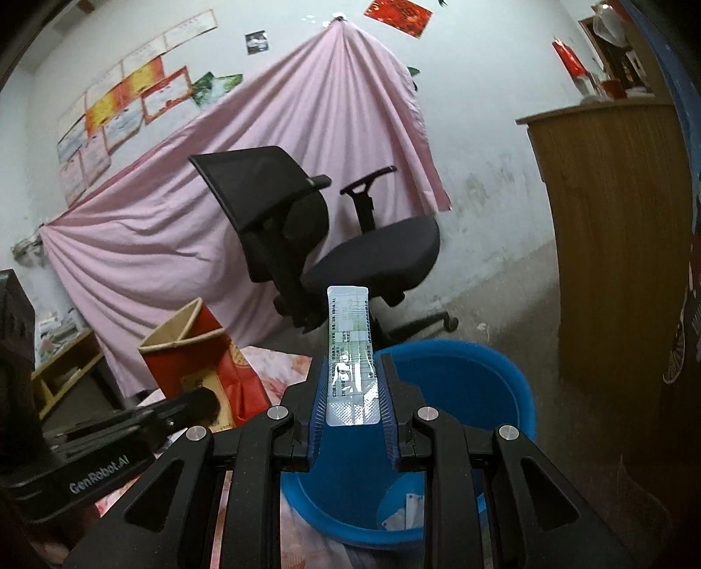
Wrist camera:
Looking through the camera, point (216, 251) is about 0.985 m away.
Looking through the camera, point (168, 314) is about 0.995 m away.
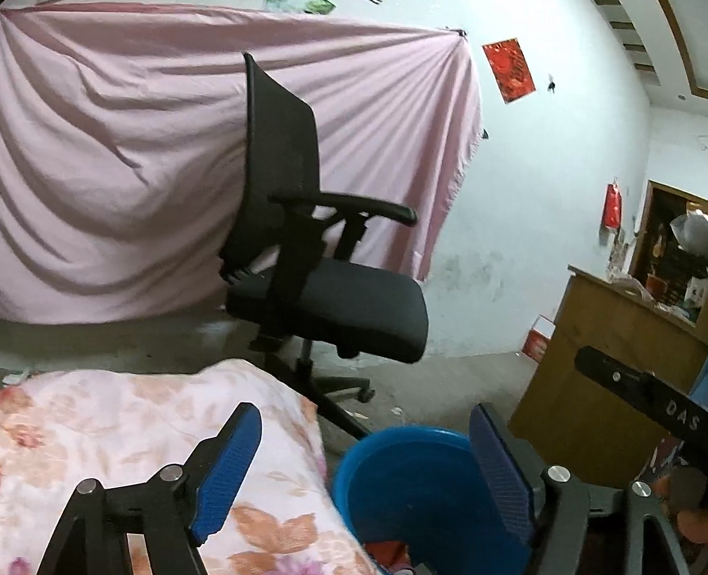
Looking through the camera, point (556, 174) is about 1.620 m away.
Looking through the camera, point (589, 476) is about 0.504 m away.
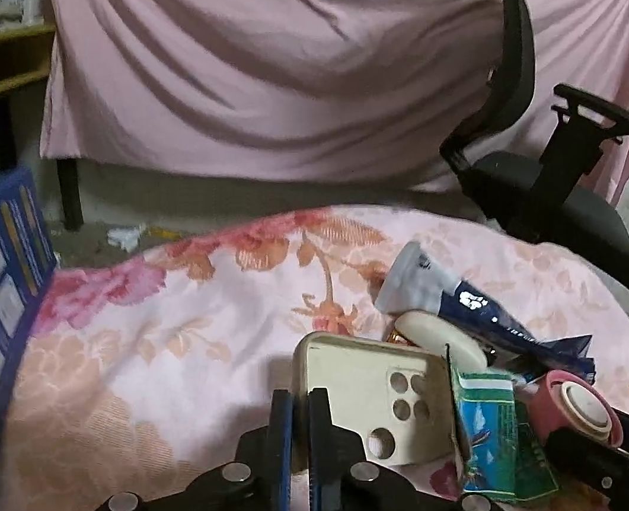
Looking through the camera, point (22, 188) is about 0.156 m away.
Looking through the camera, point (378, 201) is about 1.094 m away.
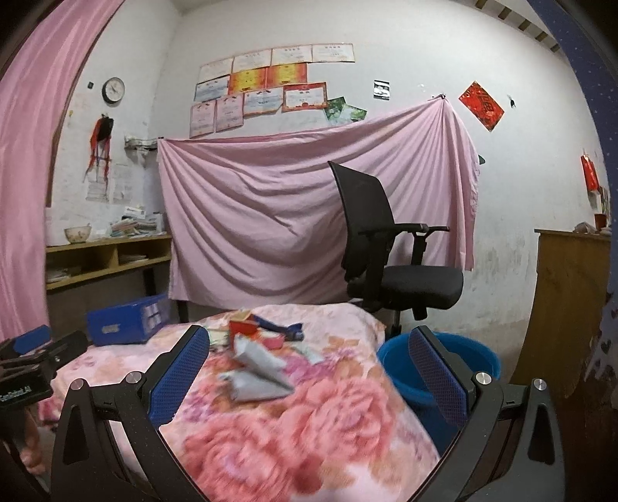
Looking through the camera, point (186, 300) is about 1.441 m away.
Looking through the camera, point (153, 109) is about 1.333 m away.
